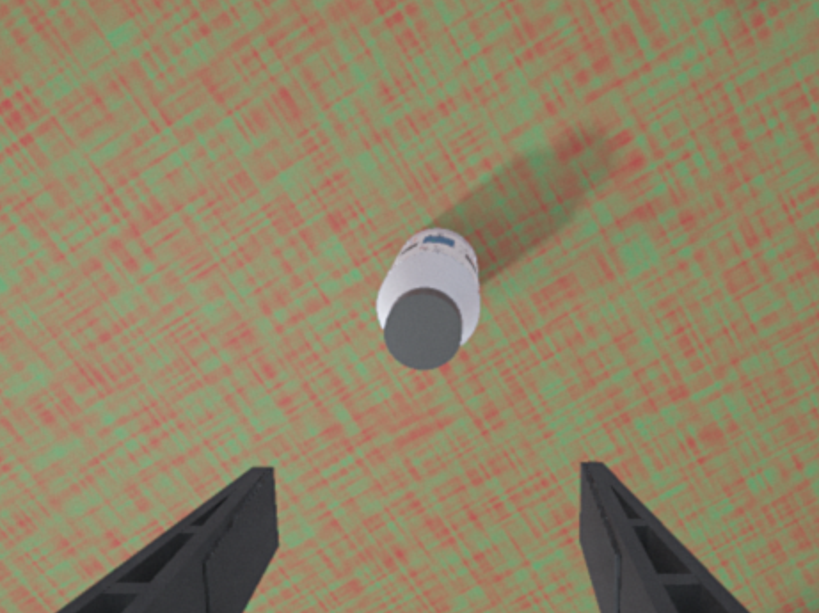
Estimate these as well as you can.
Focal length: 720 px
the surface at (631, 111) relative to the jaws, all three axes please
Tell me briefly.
Go 9.2cm to the right, 10.0cm up and 25.8cm forward.
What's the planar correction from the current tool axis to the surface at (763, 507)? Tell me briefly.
Go 18.6cm to the right and 13.2cm down.
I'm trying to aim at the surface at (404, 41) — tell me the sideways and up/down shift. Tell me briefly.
Adjust 2.7cm to the left and 13.4cm up.
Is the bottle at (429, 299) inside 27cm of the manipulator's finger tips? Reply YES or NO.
YES
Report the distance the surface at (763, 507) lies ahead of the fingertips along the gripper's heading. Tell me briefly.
27.5cm forward.
